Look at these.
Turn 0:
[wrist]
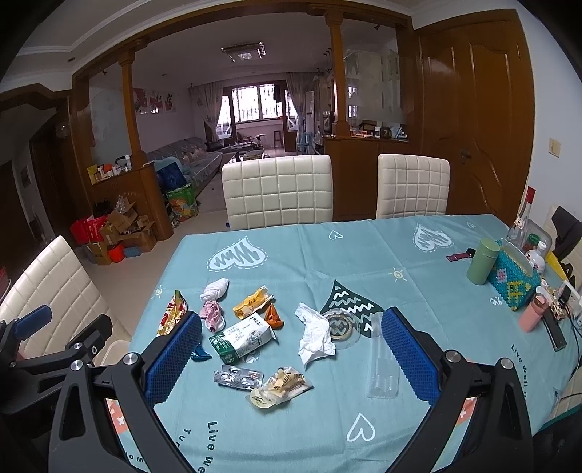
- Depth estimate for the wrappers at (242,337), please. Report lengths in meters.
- 0.35 m
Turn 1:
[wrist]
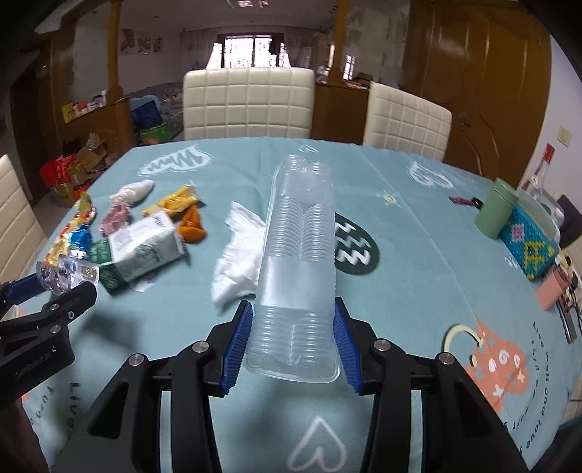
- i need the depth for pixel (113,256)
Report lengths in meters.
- 0.17 m
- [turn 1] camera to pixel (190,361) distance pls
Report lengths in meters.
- 0.07 m
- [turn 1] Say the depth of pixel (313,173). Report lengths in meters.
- 0.17 m
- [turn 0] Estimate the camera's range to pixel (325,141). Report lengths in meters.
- 1.90 m
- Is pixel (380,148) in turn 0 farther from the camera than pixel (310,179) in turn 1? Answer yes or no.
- yes
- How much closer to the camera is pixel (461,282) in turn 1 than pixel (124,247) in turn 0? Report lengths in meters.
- 1.76 m
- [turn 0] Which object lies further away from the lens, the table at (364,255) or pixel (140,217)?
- pixel (140,217)
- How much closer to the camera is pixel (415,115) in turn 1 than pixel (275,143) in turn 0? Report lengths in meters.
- 4.68 m
